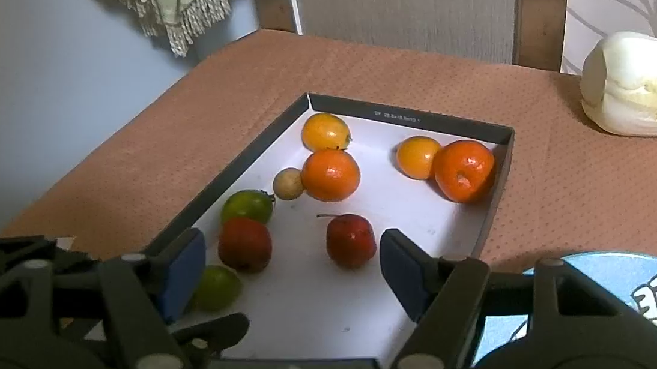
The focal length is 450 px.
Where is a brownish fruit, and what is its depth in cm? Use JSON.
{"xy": [245, 240], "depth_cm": 26.2}
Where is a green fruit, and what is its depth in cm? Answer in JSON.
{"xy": [255, 205], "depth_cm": 29.6}
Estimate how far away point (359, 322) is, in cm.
23.1
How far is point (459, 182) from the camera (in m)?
0.27
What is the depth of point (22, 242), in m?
0.20
